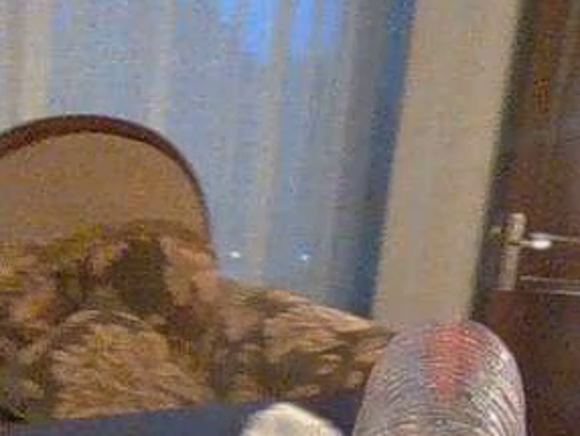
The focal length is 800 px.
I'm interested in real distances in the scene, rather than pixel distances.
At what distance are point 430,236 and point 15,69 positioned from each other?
136.8cm

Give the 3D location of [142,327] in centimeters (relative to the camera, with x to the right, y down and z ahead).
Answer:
(-30.6, 23.4, 171.9)

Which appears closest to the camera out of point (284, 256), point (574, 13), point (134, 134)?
point (134, 134)

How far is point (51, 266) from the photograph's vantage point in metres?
1.72

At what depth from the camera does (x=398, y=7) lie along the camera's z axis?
135.16 inches

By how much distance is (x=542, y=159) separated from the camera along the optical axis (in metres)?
2.44

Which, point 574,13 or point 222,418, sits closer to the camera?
point 222,418

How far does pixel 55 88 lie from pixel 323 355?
56.14 inches

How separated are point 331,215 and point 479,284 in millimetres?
929

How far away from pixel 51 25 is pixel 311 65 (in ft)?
3.27

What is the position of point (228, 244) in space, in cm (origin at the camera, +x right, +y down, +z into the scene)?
(-22.1, 10.3, 301.8)

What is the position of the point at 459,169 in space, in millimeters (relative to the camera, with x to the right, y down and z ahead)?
(553, -157, 2602)

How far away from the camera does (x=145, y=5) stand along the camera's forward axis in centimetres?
277.2

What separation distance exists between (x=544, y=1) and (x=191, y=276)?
1.35 metres

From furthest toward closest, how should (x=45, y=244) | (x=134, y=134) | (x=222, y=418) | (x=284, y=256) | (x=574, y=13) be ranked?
1. (x=284, y=256)
2. (x=574, y=13)
3. (x=134, y=134)
4. (x=45, y=244)
5. (x=222, y=418)

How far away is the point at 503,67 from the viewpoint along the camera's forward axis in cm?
249.4

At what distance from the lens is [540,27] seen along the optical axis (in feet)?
7.87

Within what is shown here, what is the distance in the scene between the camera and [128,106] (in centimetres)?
275.4

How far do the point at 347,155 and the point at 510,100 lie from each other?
97.0 centimetres

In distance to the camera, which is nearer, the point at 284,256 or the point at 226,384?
the point at 226,384

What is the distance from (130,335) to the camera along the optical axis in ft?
5.48

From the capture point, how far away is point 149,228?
1.85 m

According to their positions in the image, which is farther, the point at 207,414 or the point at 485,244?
the point at 485,244
